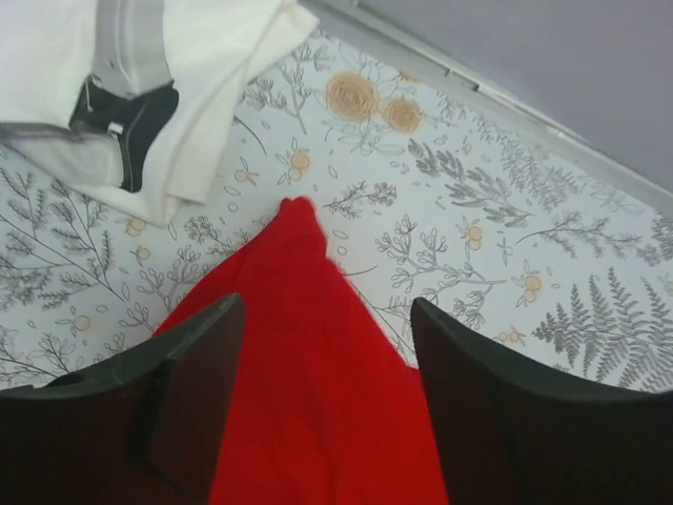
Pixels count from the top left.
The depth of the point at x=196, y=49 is 0.260 meters.
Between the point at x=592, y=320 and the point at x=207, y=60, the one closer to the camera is the point at x=207, y=60.
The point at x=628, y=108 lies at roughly 0.311 meters from the camera.
